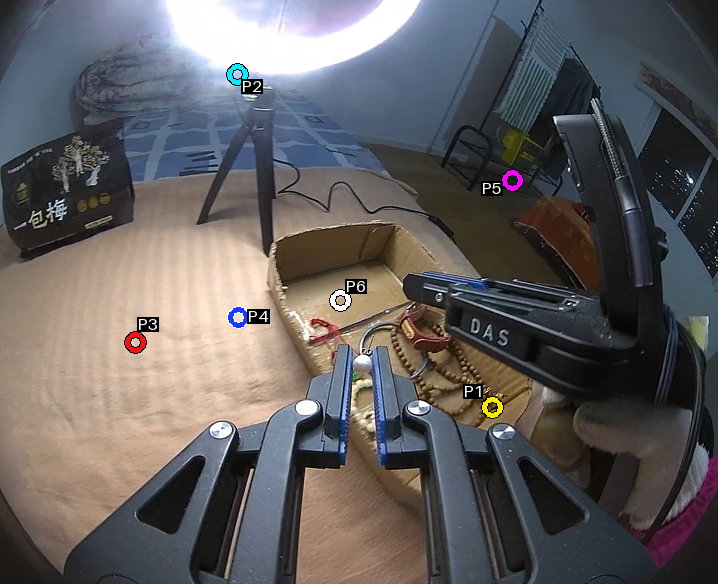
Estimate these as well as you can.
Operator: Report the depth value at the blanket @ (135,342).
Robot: It's 7.7 inches away.
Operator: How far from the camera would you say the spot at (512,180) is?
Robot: The camera is 90.7 inches from the spot at (512,180).
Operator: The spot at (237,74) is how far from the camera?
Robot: That's 27.0 inches.
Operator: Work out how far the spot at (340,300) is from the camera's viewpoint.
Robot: About 11.8 inches from the camera.
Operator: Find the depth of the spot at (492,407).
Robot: Roughly 10.0 inches from the viewpoint.
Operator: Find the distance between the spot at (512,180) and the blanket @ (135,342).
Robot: Straight line: 115.3 inches.
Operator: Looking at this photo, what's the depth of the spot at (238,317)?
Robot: I'd say 10.1 inches.
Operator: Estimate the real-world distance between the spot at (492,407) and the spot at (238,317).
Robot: Approximately 11.1 inches.
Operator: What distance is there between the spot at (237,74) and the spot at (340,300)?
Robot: About 36.6 inches.
